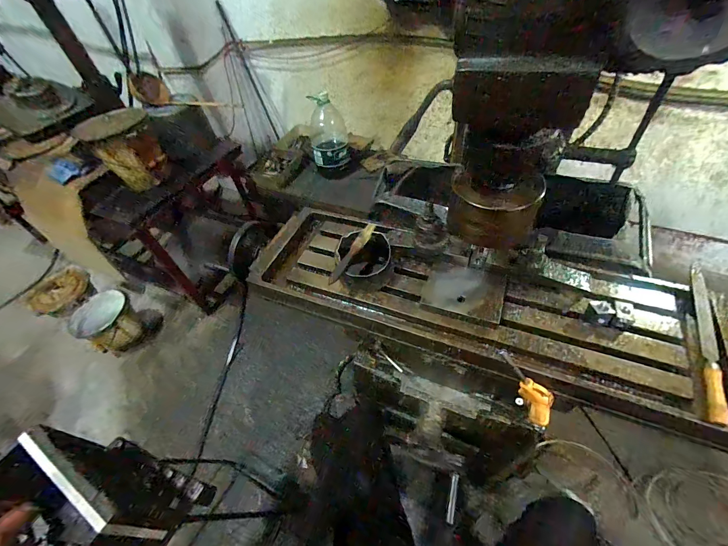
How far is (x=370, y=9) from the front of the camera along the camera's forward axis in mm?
1458

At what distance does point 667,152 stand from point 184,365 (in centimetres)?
231.0

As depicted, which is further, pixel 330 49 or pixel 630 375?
pixel 330 49

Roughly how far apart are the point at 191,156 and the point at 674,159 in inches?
81.48

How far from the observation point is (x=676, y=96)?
116.0 cm

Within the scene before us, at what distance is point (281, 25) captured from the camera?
1.777m

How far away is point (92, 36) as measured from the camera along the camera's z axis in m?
1.218

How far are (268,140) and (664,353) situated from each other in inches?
86.17

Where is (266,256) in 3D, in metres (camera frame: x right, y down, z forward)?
(-0.210, -0.035, 0.682)

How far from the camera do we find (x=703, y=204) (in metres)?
1.369

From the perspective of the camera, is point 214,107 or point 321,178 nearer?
point 321,178

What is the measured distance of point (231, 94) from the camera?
190.2 cm

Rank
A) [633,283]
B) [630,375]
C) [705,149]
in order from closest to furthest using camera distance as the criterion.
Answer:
[630,375] → [633,283] → [705,149]

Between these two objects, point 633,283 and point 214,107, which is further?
point 214,107

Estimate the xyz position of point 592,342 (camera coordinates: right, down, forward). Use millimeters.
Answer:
(355, 108, 492)

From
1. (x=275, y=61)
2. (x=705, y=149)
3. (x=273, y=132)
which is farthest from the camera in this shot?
(x=273, y=132)

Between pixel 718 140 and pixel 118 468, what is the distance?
212.9cm

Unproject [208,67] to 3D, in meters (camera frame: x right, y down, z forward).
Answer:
(-0.872, -1.149, 1.776)

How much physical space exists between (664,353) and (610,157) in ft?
1.001

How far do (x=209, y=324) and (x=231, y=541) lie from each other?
0.884 m

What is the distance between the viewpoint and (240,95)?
191.2 centimetres

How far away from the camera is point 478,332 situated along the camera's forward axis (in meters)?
0.515

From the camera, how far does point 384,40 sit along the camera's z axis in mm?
1537
